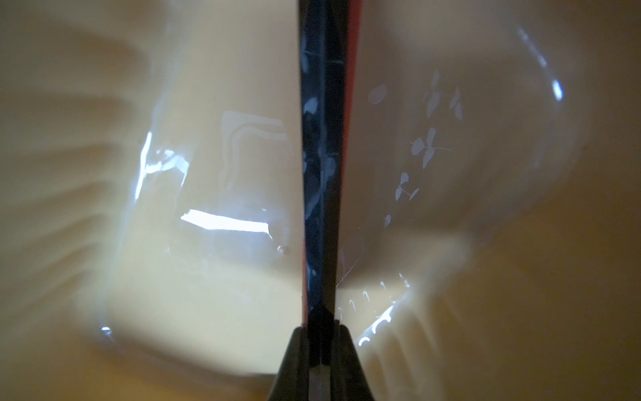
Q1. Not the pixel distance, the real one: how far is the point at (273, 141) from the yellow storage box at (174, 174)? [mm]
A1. roughly 43 mm

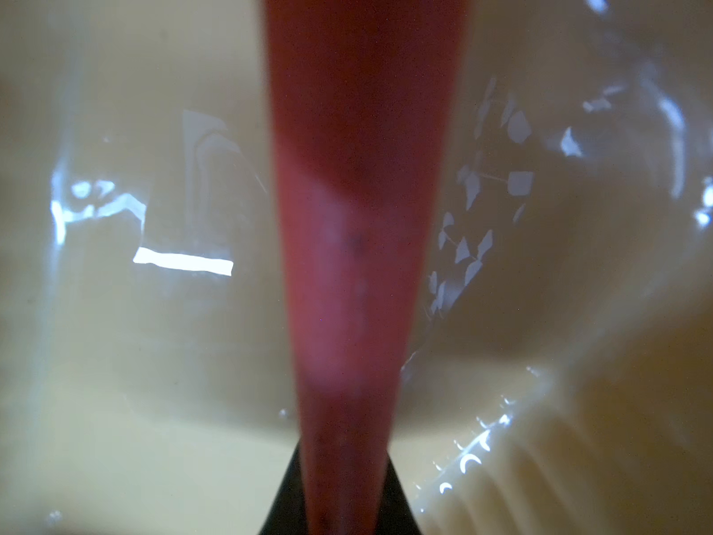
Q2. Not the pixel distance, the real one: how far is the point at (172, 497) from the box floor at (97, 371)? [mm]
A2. roughly 57 mm

